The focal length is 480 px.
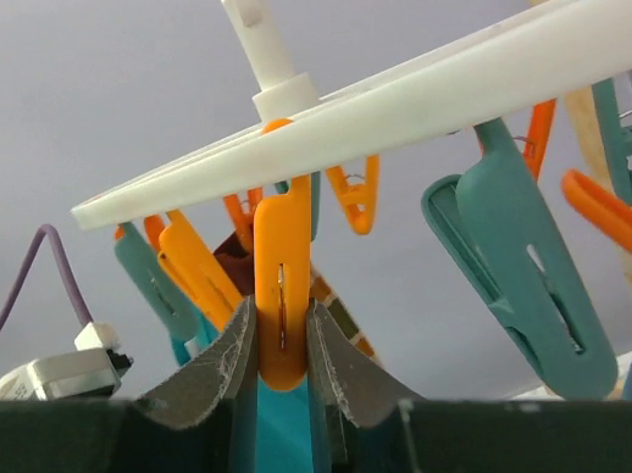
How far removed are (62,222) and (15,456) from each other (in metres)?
0.670

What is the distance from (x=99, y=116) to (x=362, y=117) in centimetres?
55.2

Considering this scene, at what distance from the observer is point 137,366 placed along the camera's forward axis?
693 millimetres

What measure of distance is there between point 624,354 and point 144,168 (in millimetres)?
677

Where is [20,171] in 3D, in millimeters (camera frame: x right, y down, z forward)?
(-385, -85, 598)

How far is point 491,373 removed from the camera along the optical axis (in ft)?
2.226

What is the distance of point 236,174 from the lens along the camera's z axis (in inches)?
5.33

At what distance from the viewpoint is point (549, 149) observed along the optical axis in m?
0.570

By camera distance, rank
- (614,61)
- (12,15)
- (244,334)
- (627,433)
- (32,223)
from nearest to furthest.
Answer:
1. (627,433)
2. (614,61)
3. (244,334)
4. (12,15)
5. (32,223)

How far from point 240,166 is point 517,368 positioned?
65.2 centimetres

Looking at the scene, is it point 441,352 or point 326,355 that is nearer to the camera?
point 326,355

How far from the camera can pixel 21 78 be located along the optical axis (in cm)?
55.8

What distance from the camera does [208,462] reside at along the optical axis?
0.167ft

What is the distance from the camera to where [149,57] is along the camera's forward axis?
1.793ft

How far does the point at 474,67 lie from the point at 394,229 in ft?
1.708

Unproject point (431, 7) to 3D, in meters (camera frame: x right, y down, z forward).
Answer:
(0.123, -0.245, 0.520)

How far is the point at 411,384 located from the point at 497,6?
494mm

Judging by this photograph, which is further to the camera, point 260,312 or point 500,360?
point 500,360

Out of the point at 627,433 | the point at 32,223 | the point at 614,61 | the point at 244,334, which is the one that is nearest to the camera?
the point at 627,433

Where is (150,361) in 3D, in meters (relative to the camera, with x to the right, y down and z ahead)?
(-0.245, 0.186, 0.690)

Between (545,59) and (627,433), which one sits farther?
(545,59)

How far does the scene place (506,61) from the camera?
9.2 centimetres

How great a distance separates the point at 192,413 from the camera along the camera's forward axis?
0.220 feet
